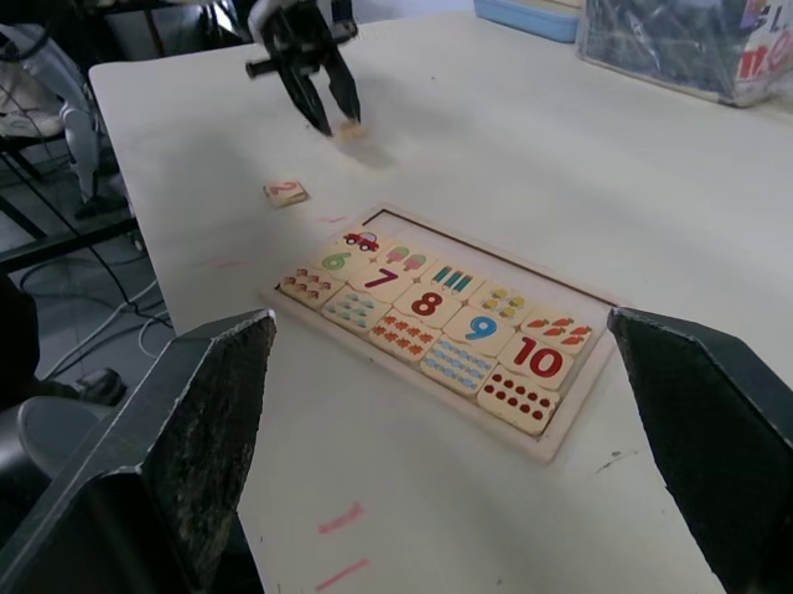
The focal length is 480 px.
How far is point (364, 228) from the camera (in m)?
0.353
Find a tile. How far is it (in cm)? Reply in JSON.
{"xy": [508, 395], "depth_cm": 24.3}
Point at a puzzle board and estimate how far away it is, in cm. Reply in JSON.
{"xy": [502, 339], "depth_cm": 27.0}
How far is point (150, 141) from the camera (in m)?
0.483
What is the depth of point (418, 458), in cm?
22.1
